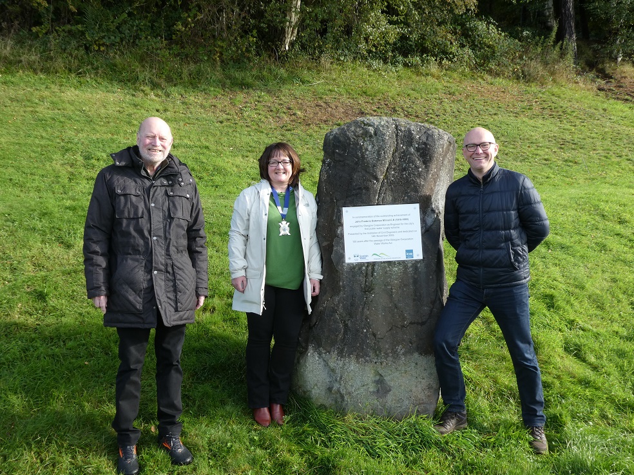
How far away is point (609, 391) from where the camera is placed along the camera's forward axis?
4570mm

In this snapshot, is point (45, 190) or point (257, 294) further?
point (45, 190)

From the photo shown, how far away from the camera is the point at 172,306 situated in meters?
3.42

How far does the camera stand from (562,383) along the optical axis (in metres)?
4.64

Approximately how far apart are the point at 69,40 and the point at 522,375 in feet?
49.5

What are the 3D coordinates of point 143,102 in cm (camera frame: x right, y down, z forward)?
(-435, -340, 1305)

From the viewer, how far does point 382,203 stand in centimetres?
395

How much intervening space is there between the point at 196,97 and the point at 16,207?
7663 mm

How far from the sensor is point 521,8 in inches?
982

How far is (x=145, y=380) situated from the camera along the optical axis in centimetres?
432

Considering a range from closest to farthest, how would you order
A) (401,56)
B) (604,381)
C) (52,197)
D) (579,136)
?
(604,381) < (52,197) < (579,136) < (401,56)

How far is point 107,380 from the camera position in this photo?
13.9ft

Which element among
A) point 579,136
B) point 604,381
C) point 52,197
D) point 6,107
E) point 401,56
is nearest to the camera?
point 604,381

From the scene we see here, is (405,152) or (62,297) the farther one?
(62,297)

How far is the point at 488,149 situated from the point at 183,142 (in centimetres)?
894

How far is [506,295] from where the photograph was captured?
3.66 metres

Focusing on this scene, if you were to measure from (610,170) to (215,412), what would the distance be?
38.3ft

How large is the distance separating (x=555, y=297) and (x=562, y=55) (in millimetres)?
17927

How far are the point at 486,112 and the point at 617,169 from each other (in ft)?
14.1

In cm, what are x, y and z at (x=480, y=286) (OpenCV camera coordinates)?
(116, 35, 371)

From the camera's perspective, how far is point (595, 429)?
4.02m

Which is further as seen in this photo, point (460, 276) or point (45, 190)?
point (45, 190)

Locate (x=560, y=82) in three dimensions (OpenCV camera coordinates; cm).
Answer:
(880, -563, 1884)
